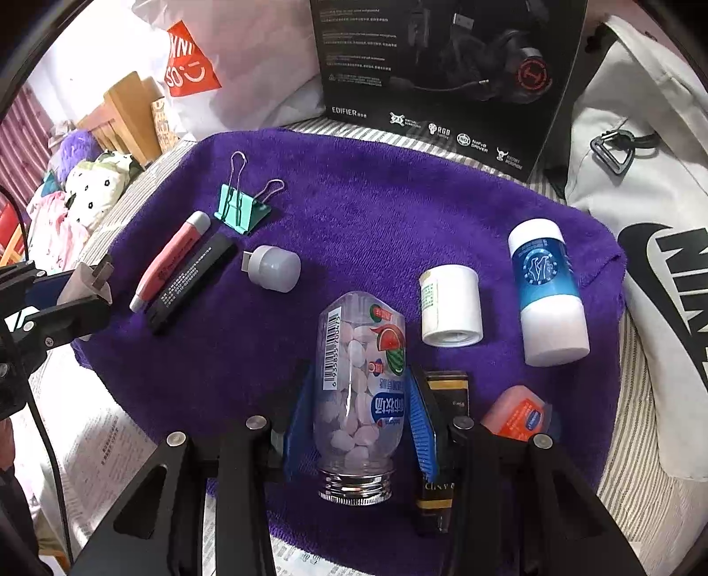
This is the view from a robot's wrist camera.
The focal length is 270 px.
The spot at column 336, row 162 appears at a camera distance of seven inches.
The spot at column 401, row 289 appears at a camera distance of six inches.
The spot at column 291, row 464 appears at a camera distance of three inches.
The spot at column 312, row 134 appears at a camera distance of seven inches.
